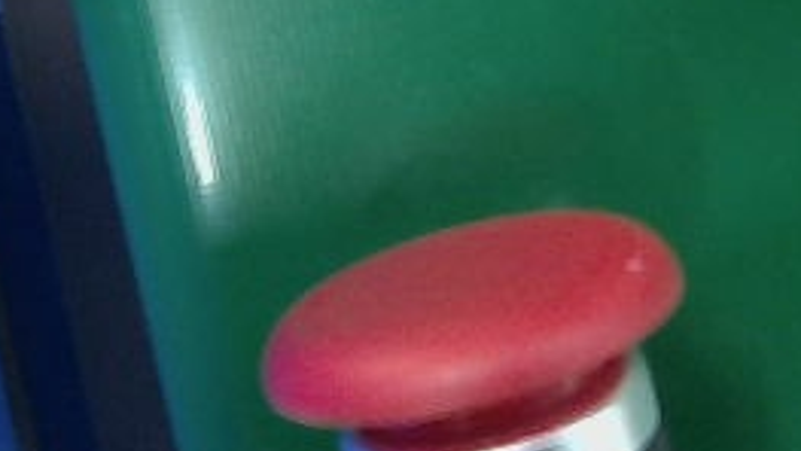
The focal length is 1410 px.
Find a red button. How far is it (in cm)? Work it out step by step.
Position in the image: (467, 321)
Edge pixels: (266, 386), (682, 282)
Size in pixels = sqrt((682 - 266)^2 + (386 - 282)^2) = 429 px
Actual size ≈ 4.2 cm
Depth = focal length * actual size / size in pixels = 1410 * 4.2 / 429 = 13.8 cm
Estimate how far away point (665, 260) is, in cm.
13.9
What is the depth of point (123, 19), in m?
0.154
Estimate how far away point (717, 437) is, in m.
0.165
